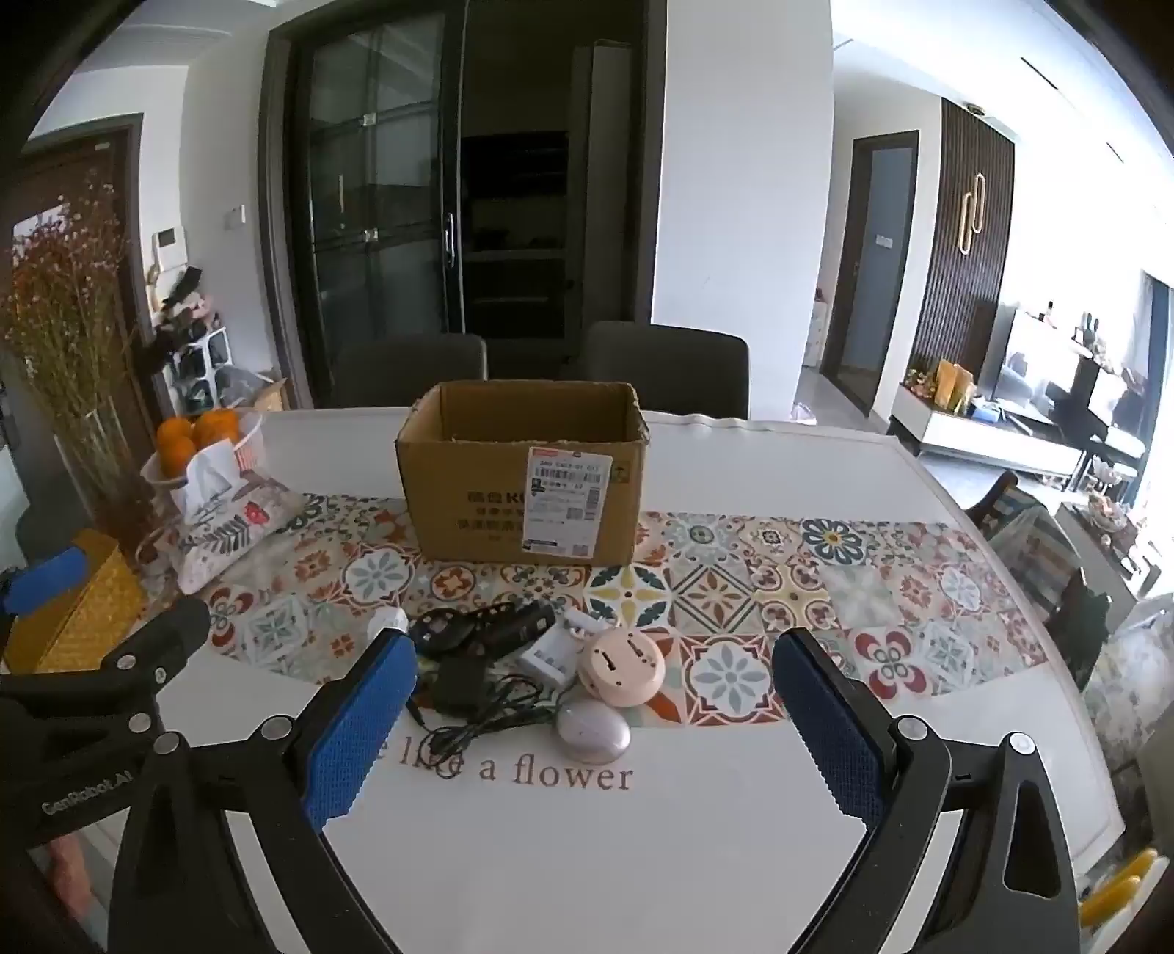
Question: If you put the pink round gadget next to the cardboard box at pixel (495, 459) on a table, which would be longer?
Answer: The cardboard box

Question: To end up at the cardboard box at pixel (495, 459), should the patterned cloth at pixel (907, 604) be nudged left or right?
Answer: Left

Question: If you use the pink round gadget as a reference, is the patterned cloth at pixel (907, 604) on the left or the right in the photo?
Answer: Right

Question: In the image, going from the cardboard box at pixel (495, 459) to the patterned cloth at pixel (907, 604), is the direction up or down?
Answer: Down

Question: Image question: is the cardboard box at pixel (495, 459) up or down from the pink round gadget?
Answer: Up

